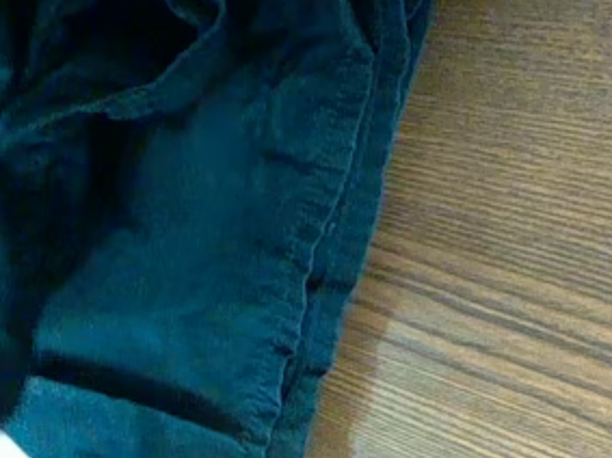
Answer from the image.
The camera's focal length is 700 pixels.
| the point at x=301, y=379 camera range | 252 mm |
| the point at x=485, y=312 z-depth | 222 mm |
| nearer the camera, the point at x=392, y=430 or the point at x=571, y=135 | the point at x=571, y=135 |
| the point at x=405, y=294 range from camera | 239 mm |
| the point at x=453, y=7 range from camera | 224 mm |
